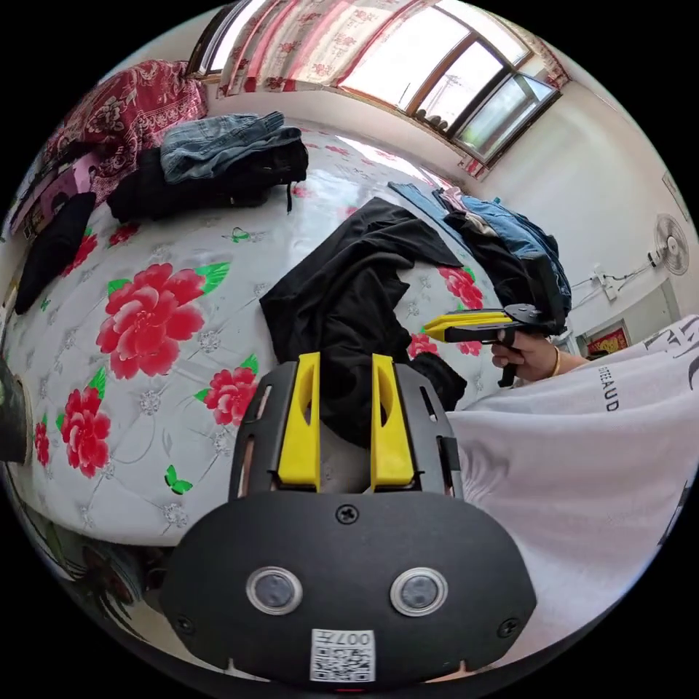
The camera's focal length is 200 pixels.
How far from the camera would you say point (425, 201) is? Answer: About 850 millimetres.
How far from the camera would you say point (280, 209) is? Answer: About 418 millimetres.
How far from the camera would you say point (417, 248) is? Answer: About 526 millimetres.
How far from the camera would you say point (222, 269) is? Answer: About 299 millimetres.
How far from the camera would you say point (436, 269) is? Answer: About 562 millimetres.
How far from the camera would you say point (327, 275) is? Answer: About 346 millimetres.
